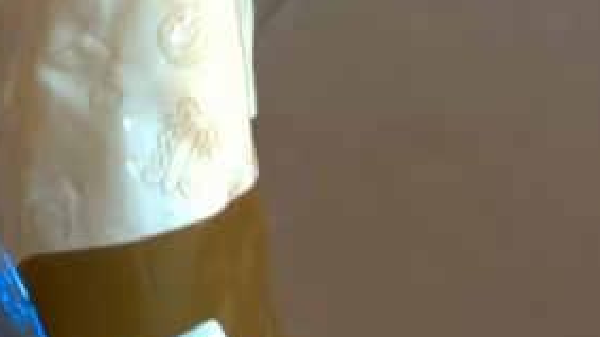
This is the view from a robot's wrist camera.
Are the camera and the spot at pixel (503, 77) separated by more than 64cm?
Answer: No.
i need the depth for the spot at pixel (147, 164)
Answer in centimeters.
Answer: Maybe 6.0cm.
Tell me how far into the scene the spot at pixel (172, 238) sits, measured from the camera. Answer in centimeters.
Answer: The spot at pixel (172, 238) sits about 6.1cm away.
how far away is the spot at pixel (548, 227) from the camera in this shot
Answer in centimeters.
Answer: Roughly 33.0cm.
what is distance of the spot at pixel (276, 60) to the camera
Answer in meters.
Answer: Roughly 0.232m.
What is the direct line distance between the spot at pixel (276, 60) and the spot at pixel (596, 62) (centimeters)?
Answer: 12.2cm
